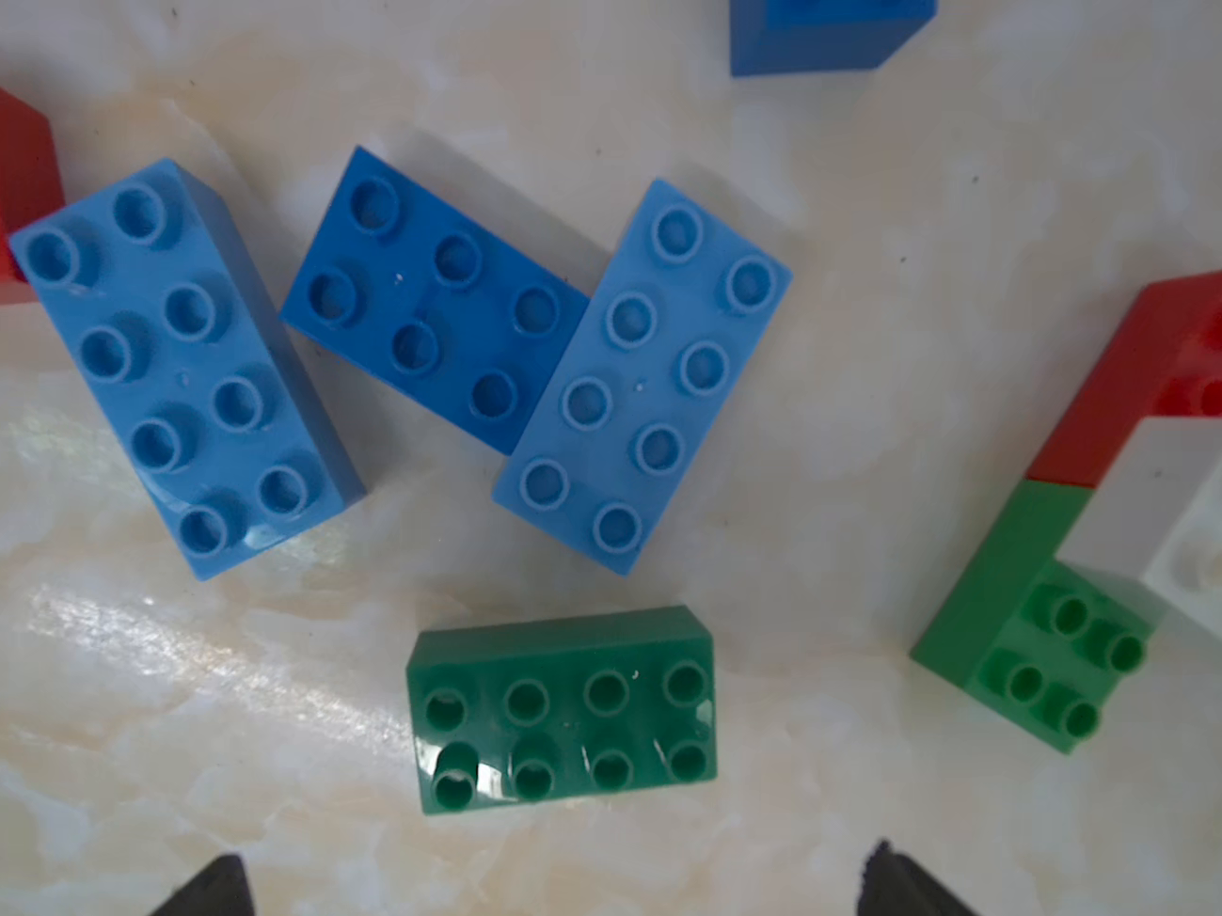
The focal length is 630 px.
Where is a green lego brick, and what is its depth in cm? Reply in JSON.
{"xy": [558, 707], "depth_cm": 13.1}
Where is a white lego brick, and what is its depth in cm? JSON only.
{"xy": [1216, 534], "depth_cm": 11.7}
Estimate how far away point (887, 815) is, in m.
0.17
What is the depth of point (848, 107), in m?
0.14
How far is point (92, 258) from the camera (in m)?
0.11
